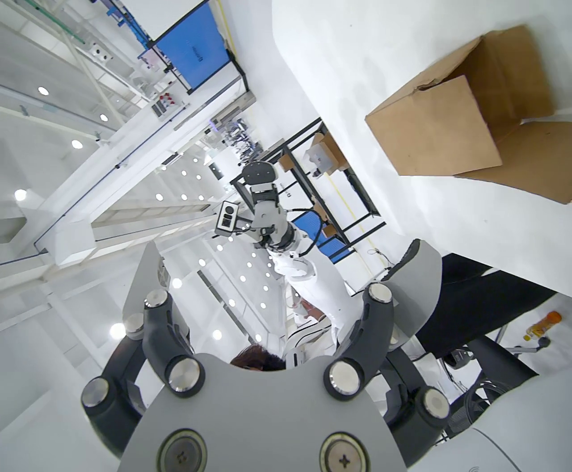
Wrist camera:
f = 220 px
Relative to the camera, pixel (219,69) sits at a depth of 390 centimetres.
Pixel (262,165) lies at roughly 35 centimetres from the camera.
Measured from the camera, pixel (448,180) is 28 centimetres away.
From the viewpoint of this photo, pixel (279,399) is 5 centimetres away.
